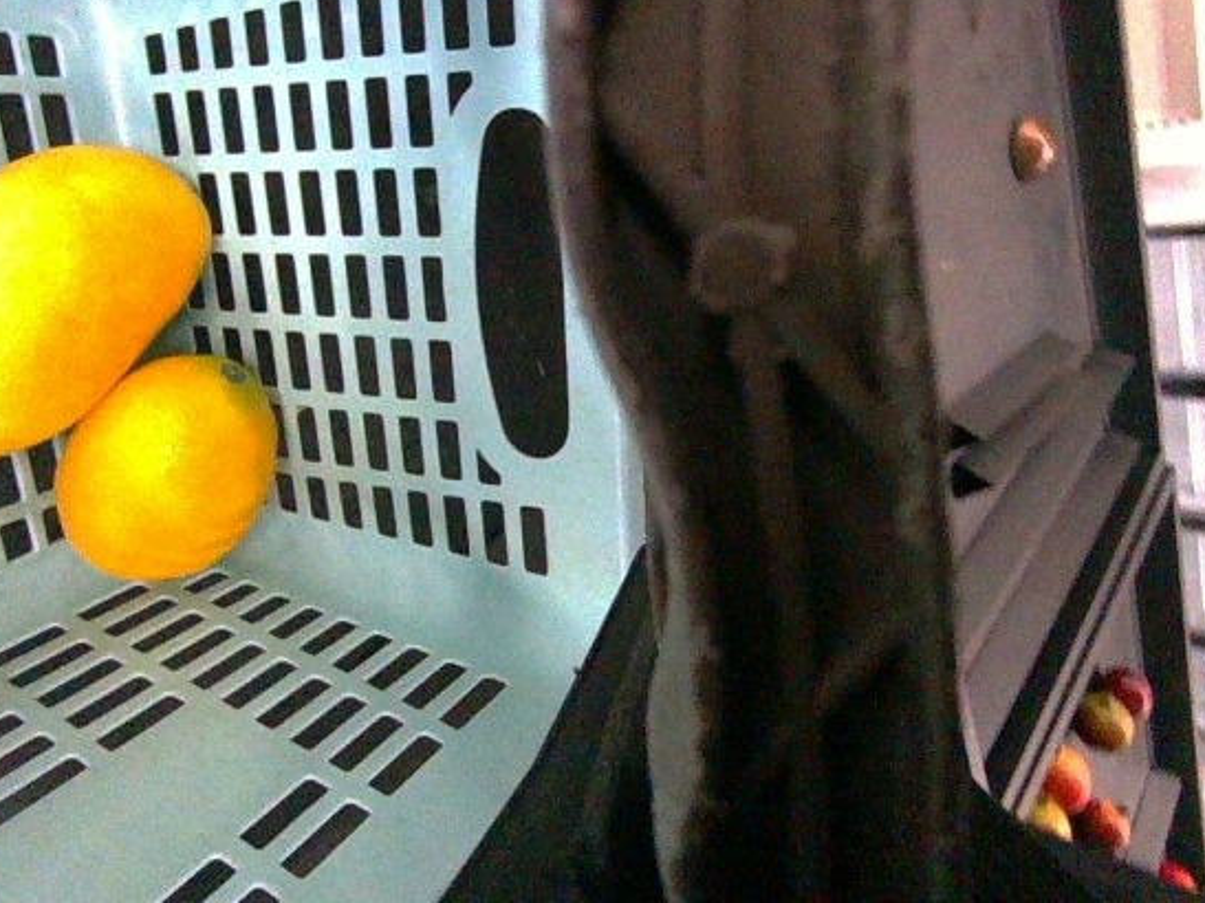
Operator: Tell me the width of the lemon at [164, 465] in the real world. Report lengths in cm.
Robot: 8.1 cm
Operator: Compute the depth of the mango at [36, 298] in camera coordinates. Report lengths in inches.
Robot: 9.7 in
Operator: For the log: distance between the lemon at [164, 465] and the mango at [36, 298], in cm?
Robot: 6.4 cm
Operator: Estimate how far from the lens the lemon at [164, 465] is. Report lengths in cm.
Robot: 28.2 cm
